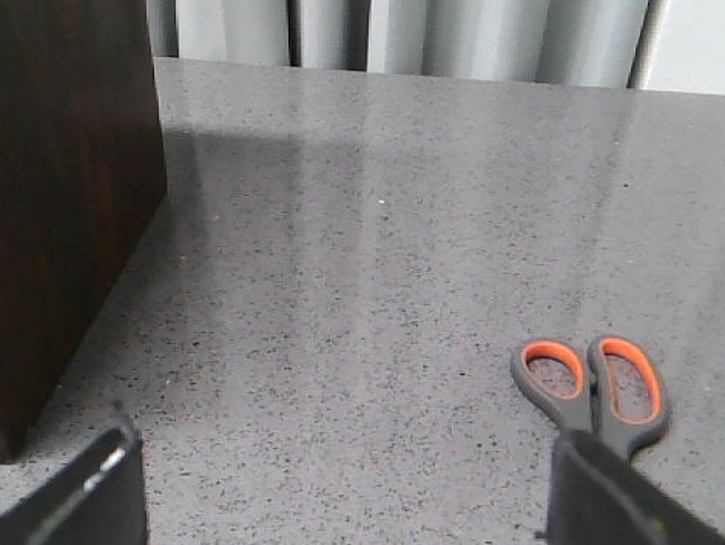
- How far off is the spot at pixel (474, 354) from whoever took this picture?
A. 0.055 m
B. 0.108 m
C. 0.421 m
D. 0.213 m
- C
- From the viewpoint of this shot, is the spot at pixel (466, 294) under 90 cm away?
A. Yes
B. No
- A
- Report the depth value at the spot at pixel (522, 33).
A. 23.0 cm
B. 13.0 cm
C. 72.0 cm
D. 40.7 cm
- C
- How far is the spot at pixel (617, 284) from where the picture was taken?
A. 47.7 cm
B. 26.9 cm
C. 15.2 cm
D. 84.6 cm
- A
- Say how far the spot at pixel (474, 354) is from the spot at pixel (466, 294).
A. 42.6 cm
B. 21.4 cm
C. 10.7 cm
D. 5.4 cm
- D
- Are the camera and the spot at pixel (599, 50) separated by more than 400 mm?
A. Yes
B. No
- A
